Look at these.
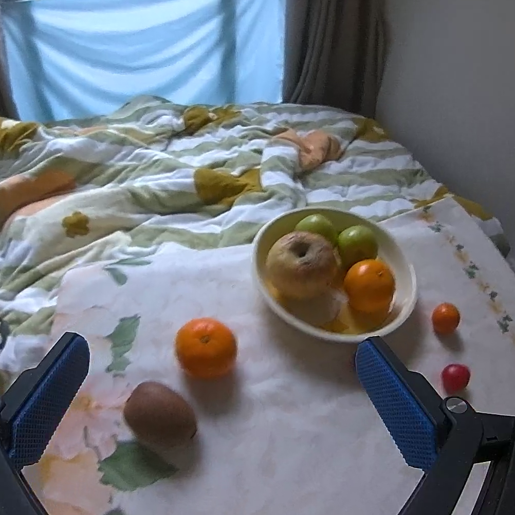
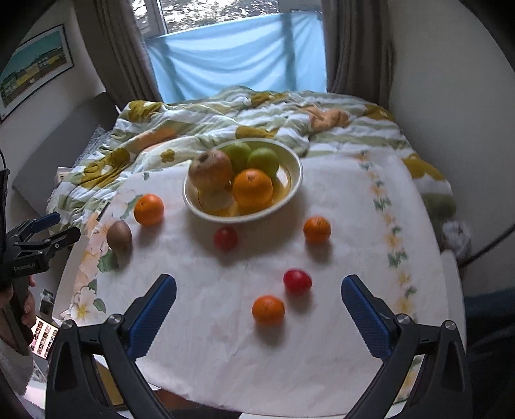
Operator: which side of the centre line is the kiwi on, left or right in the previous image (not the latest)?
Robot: left
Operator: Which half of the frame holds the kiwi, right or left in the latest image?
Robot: left
